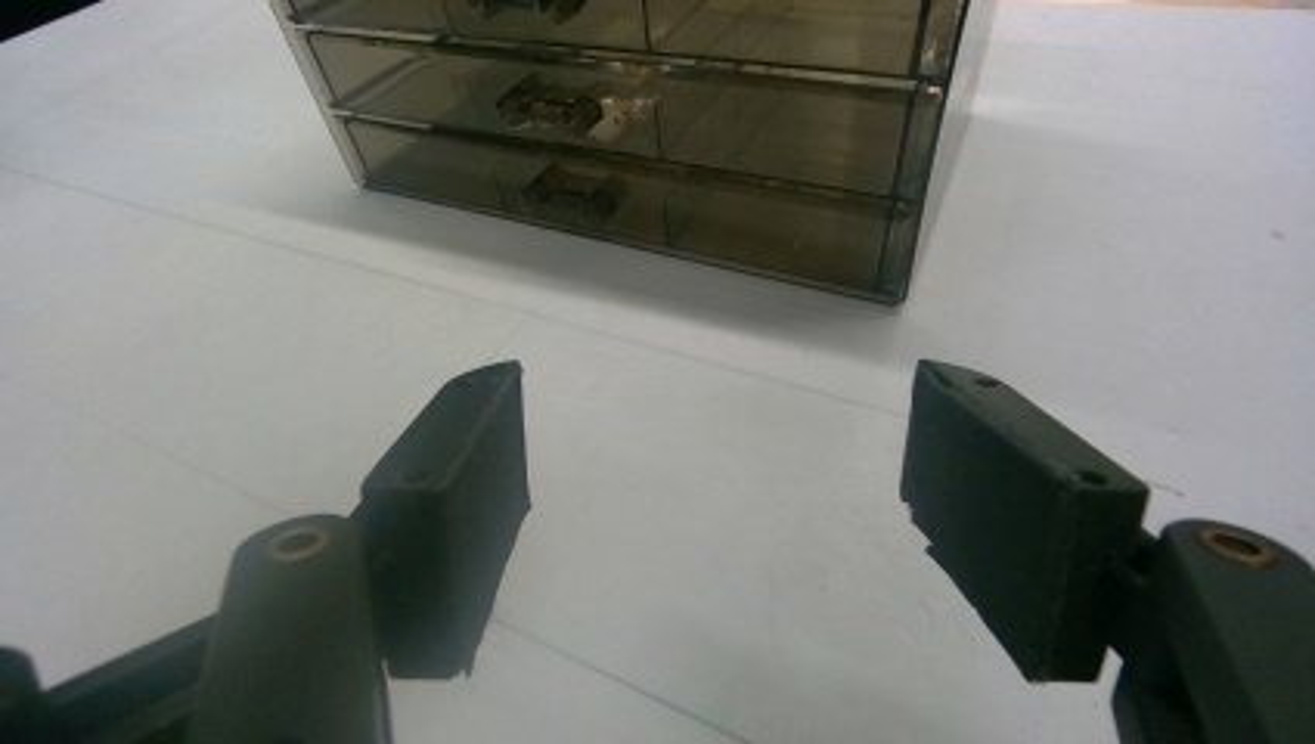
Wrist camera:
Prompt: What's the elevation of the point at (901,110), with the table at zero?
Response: 6.3 centimeters.

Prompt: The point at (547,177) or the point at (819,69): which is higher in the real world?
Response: The point at (819,69).

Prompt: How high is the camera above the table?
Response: 15.1 centimeters.

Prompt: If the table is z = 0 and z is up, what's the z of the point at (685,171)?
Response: 3.5 centimeters.

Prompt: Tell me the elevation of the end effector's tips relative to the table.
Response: 6.2 centimeters.

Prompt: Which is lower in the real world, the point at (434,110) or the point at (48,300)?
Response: The point at (48,300).

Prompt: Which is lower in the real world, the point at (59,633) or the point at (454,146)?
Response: The point at (59,633).

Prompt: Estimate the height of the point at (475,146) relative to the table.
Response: 3.2 centimeters.

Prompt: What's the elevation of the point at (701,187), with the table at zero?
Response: 3.1 centimeters.

